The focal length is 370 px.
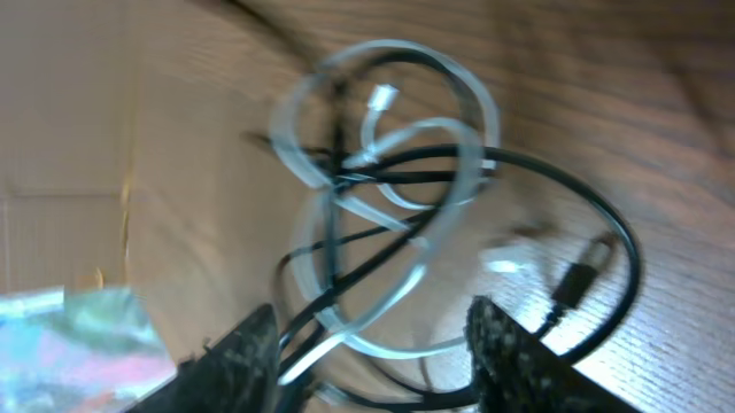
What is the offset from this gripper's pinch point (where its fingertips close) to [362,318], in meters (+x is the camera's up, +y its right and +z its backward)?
(-0.054, -0.001, -0.196)

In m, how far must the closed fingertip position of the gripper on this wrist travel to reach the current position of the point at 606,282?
0.140

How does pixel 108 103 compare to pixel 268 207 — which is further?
pixel 108 103

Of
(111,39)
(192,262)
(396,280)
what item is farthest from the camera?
(111,39)

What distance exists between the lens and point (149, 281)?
2.189ft

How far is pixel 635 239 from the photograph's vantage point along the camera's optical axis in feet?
0.544

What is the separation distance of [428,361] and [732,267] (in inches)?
6.50

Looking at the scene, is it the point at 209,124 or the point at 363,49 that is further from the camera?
the point at 209,124

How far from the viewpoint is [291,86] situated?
34.2 cm

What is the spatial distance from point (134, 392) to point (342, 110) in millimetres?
996

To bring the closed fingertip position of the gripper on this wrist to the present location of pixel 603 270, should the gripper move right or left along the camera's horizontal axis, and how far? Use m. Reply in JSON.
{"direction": "right", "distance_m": 0.113}

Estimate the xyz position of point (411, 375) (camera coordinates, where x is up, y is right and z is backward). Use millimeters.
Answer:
(-119, 33, -259)

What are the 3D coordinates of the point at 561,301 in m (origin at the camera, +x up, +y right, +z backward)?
(-0.049, 0.100, -0.189)

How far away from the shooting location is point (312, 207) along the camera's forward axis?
32.8 cm

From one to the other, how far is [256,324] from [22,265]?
0.849m

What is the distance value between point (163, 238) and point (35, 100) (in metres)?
0.309

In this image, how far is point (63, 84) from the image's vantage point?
62.2cm

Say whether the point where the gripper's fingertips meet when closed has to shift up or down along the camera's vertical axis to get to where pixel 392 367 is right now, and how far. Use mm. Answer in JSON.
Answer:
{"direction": "down", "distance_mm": 84}

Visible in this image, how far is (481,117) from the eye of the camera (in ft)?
0.704

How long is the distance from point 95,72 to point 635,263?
805 mm

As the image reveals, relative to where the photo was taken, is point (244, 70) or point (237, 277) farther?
point (237, 277)

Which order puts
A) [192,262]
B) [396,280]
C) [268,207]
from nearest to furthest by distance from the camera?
1. [396,280]
2. [268,207]
3. [192,262]

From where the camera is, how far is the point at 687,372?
15.5 cm

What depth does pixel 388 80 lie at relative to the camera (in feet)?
0.859

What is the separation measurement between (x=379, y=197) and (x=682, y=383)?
0.616 feet

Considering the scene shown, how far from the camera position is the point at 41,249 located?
0.686 metres

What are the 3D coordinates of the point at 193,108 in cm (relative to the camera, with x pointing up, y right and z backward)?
(13.0, -23.0, -50.0)
